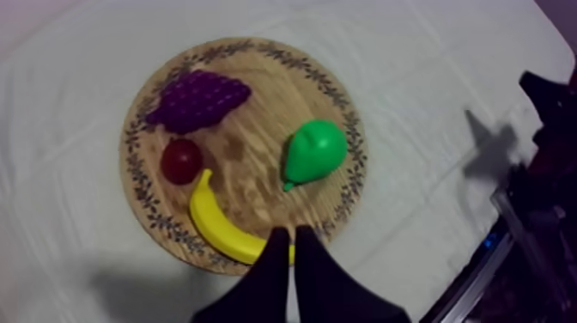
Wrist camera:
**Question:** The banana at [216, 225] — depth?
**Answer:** 0.359 metres

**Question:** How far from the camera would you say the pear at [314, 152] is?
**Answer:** 0.385 metres

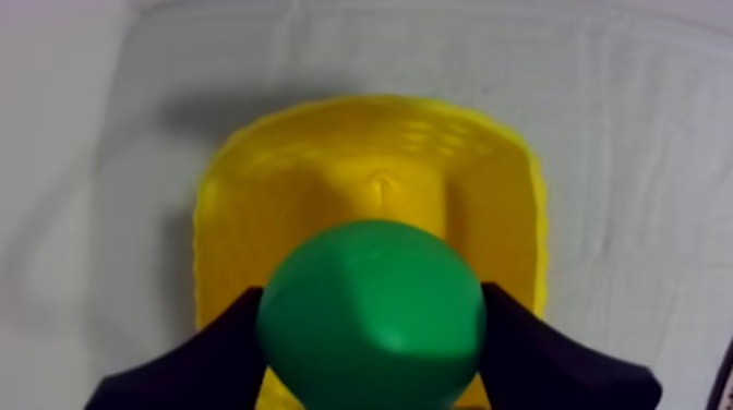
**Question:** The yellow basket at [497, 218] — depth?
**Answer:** 0.249 metres

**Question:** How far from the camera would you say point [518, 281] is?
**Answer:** 0.217 metres

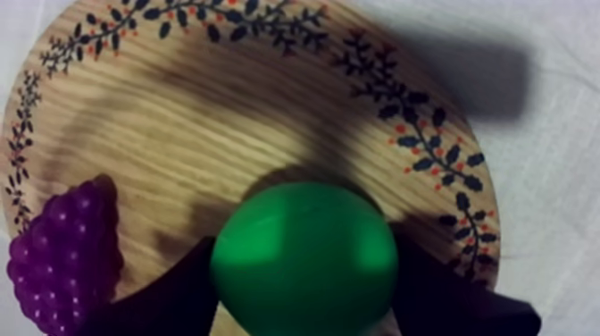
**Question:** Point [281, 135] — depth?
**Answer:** 0.146 metres

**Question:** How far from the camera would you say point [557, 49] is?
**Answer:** 0.120 metres

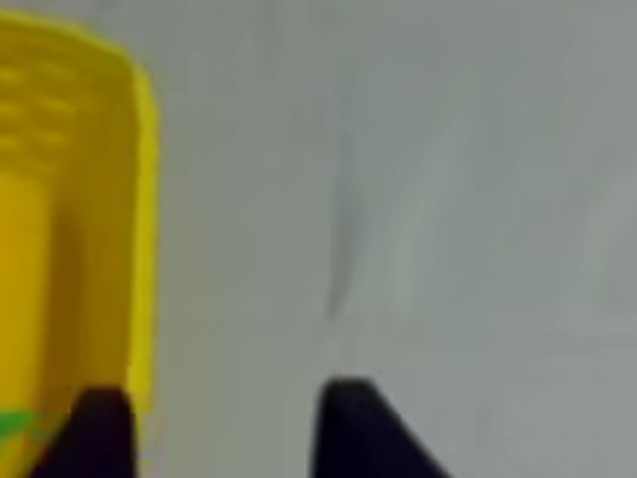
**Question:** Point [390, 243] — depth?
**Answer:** 0.580 metres

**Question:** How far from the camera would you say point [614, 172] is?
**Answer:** 0.619 metres

